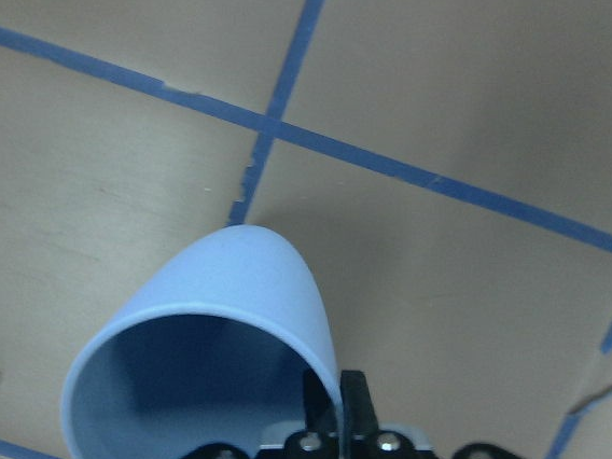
Which is farther from the spot the photo was taken from, pixel (170, 379) or pixel (512, 228)? pixel (512, 228)
Check the photo: how much farther is pixel (603, 58) than pixel (214, 342)? (Unit: cm) 6 cm
Any idea how far pixel (214, 342) is from pixel (41, 362)? (Unit: cm) 14 cm
How far are pixel (444, 221) and pixel (603, 58) from each other? (Unit: cm) 13 cm
How far is it from pixel (512, 228) over to pixel (12, 71)? (Unit: cm) 30 cm
Could you estimate how far pixel (12, 71) is from the camera? (Unit: cm) 27 cm
